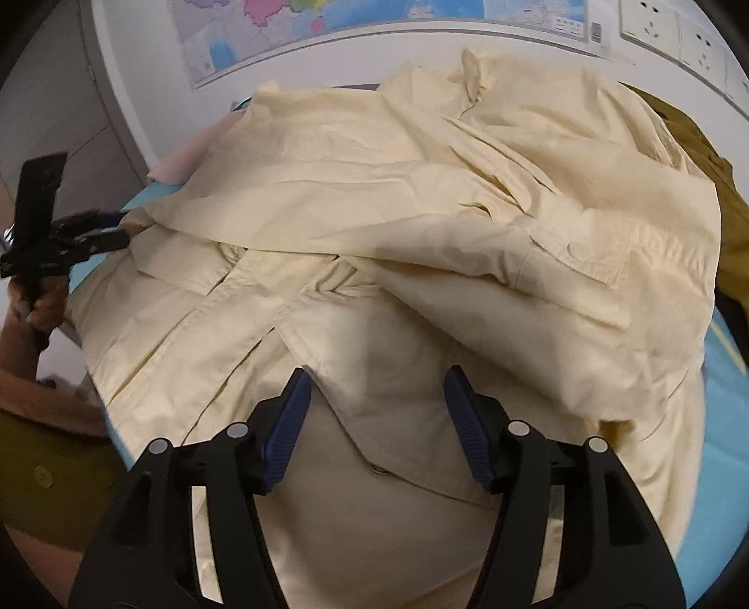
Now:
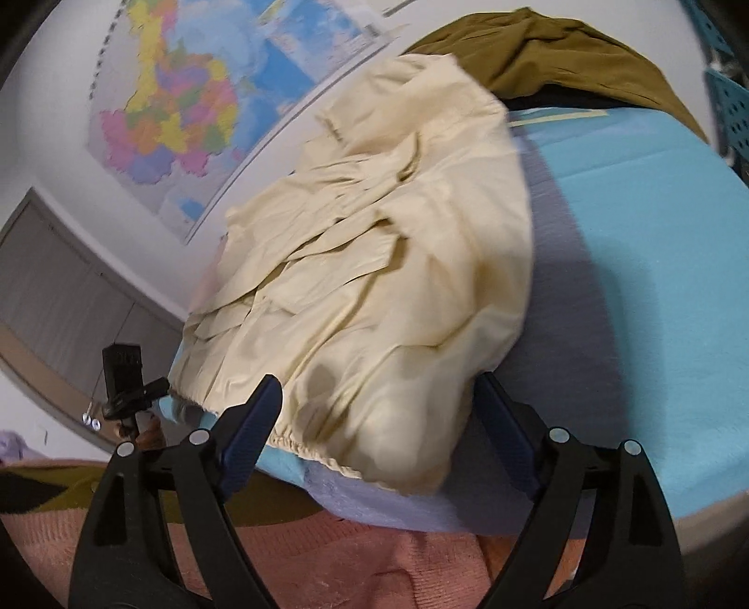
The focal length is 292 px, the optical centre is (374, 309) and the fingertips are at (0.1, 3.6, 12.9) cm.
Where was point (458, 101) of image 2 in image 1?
[692, 246]
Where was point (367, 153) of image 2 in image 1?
[548, 176]
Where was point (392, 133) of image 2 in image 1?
[599, 188]
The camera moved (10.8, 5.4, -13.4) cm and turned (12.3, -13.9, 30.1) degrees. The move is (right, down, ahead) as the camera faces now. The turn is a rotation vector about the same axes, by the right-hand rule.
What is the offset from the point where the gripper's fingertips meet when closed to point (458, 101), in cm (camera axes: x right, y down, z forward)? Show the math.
Match in image 1: (692, 246)
Lens distortion: too large to triangulate
Depth ≈ 19.6 cm
Right of the camera ≈ 7.3 cm
Down from the camera ≈ -18.0 cm
Offset = (right, down, depth) - fingertips = (7.3, -18.0, 19.6) - (0.1, 3.6, 12.9) = (7.2, -21.6, 6.7) cm
Is that point where the fingertips would close? no
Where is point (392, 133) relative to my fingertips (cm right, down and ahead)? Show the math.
Match in image 1: (599, 188)
Lens distortion: too large to triangulate
Depth ≈ 24.9 cm
Right of the camera ≈ 1.7 cm
Down from the camera ≈ -17.4 cm
Offset = (right, down, depth) - fingertips = (1.7, -17.4, 24.9) - (0.1, 3.6, 12.9) = (1.6, -21.0, 12.0) cm
Is that point where the fingertips would close? no
